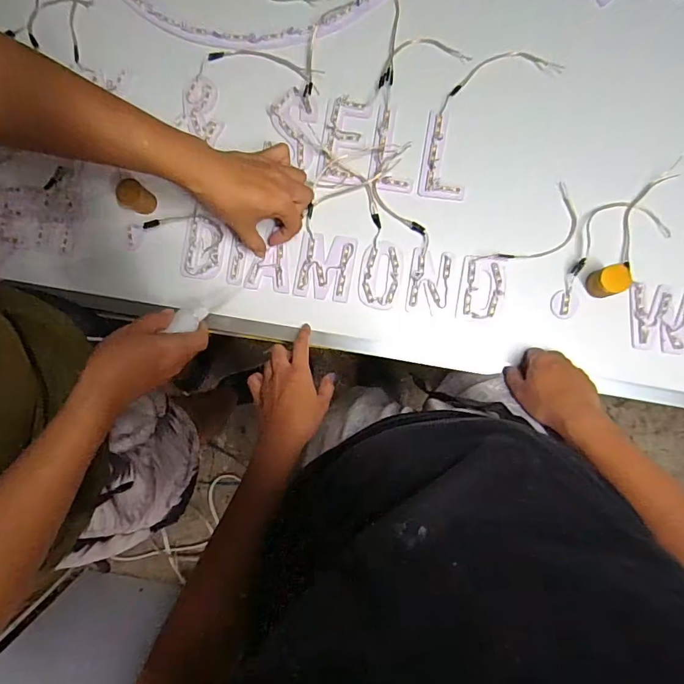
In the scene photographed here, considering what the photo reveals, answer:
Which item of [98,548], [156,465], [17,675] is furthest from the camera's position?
[17,675]

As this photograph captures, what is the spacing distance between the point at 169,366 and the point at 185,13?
0.467 m

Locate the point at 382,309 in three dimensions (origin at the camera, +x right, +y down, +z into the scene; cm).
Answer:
(5.1, -4.0, 58.0)

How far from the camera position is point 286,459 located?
0.459 m

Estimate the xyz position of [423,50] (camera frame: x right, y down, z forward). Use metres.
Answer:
(0.102, -0.364, 0.582)

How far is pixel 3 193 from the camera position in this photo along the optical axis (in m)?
0.614

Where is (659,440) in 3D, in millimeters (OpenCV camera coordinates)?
(906, 279, 1327)

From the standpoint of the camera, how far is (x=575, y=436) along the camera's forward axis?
43.4 centimetres

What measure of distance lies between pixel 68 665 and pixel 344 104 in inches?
53.27

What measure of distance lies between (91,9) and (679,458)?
166.0 centimetres

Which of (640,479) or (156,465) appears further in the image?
(156,465)

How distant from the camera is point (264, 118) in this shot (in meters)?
0.600

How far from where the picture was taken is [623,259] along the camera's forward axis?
1.861 feet

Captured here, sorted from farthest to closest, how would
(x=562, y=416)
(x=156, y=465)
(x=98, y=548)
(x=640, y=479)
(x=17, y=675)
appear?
(x=17, y=675) → (x=156, y=465) → (x=98, y=548) → (x=562, y=416) → (x=640, y=479)

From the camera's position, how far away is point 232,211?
49.8cm

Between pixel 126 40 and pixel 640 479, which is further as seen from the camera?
pixel 126 40

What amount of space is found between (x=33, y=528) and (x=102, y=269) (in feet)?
1.115

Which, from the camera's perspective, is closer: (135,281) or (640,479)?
(640,479)

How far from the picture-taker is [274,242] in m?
0.591

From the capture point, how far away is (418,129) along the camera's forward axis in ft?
1.927

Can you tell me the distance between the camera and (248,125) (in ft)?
1.966

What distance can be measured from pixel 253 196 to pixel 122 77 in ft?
0.951

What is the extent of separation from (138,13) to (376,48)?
1.042 feet
